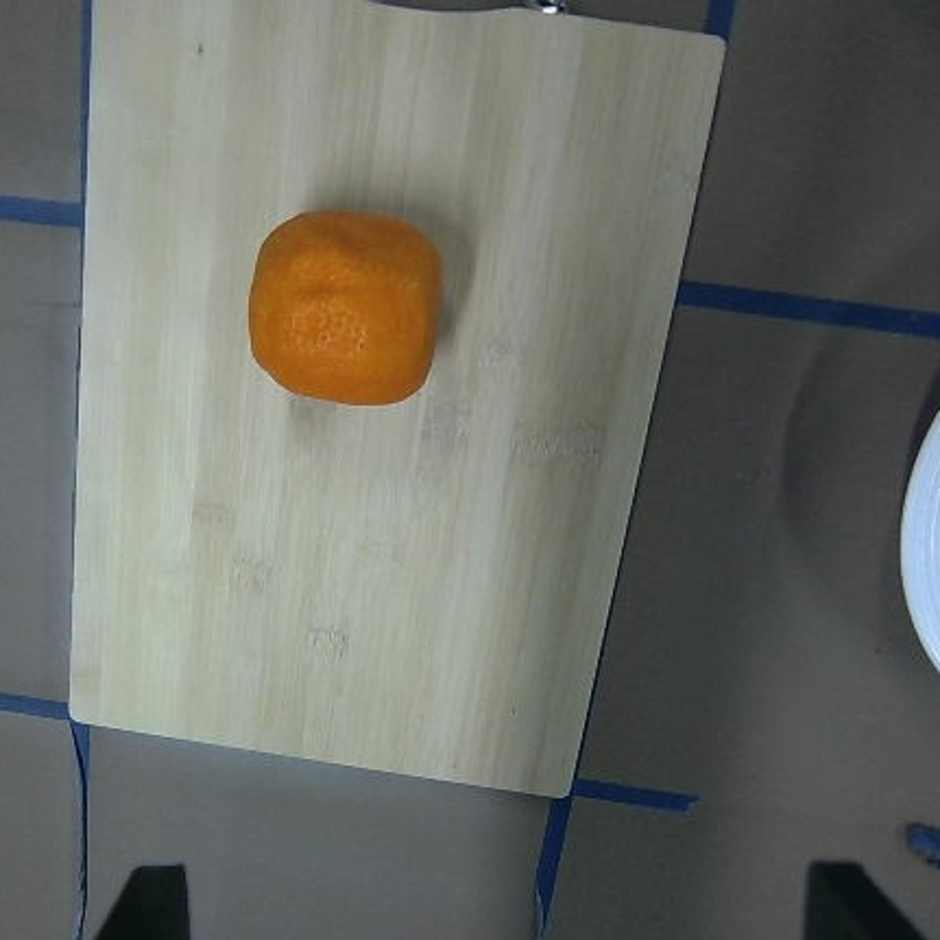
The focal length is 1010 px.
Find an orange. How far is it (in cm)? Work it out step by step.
Location: (347, 282)
Endpoints: (249, 293), (437, 319)
Apparent size = sqrt((437 - 249)^2 + (319 - 293)^2) = 190 px
Actual size ≈ 6.8 cm
Distance = focal length * actual size / apparent size = 1010 * 6.8 / 190 = 36.1 cm
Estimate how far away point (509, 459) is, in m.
0.43
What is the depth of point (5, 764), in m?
0.51
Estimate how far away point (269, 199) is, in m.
0.41
